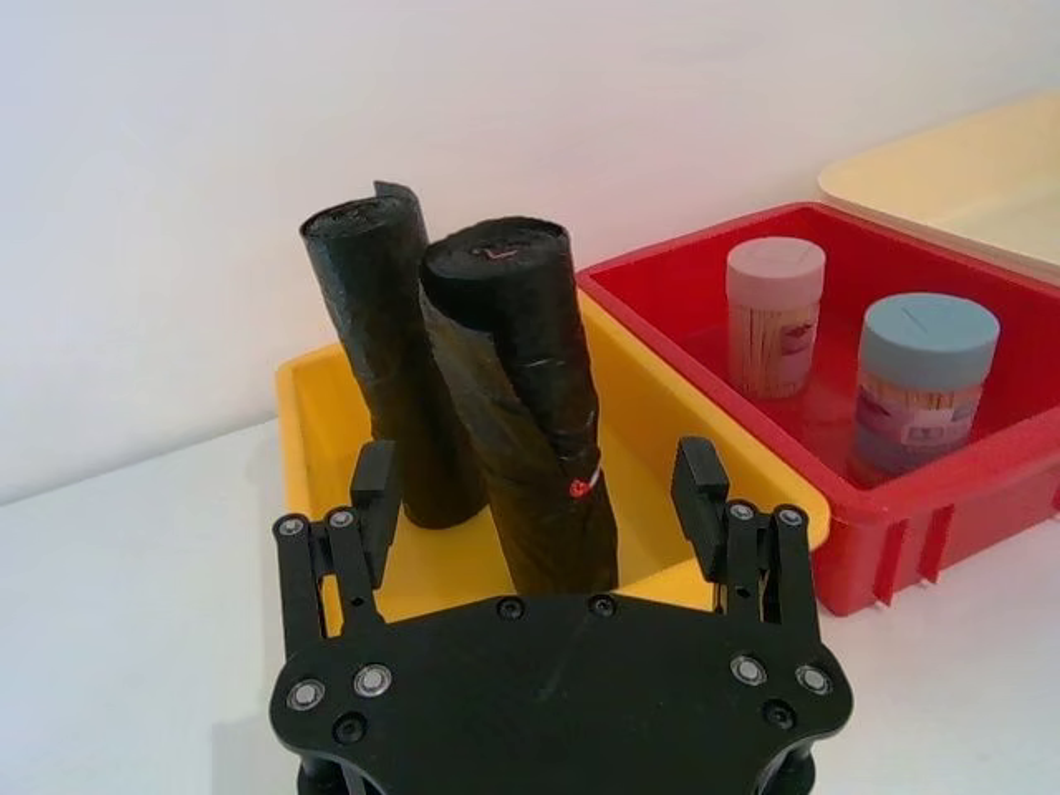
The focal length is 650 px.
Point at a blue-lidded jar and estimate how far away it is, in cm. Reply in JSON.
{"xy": [923, 381], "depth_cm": 28.4}
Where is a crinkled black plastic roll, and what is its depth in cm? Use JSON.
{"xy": [373, 332], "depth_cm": 27.7}
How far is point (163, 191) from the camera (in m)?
0.350
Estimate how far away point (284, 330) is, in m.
0.424
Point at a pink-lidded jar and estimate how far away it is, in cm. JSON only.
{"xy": [777, 317], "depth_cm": 37.1}
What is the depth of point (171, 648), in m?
0.307
